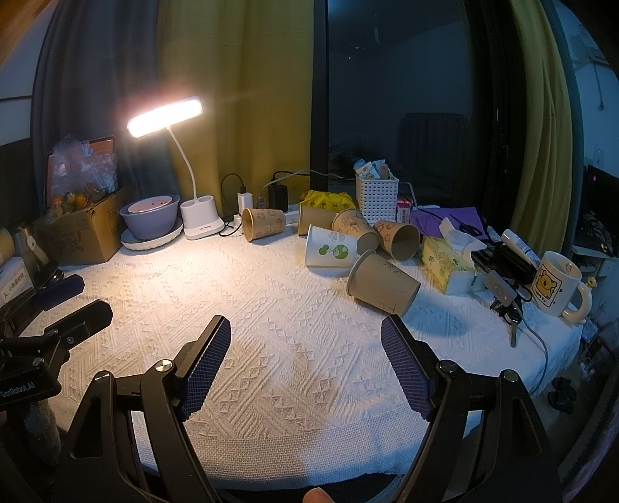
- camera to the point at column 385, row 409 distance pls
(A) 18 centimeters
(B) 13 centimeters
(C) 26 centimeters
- (A) 18 centimeters
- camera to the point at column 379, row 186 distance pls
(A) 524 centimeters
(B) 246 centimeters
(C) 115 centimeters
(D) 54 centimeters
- (D) 54 centimeters
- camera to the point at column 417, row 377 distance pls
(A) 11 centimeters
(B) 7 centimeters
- (B) 7 centimeters
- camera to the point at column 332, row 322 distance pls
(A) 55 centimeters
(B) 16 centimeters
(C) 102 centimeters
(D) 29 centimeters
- (D) 29 centimeters
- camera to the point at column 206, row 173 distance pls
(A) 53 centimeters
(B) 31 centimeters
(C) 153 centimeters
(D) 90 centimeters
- (A) 53 centimeters
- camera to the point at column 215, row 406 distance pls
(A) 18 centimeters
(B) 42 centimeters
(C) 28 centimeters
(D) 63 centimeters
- (A) 18 centimeters
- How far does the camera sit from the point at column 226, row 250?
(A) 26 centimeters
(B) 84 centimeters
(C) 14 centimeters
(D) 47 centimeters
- (D) 47 centimeters
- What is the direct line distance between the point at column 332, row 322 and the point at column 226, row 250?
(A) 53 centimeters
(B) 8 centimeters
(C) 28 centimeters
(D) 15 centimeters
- (C) 28 centimeters
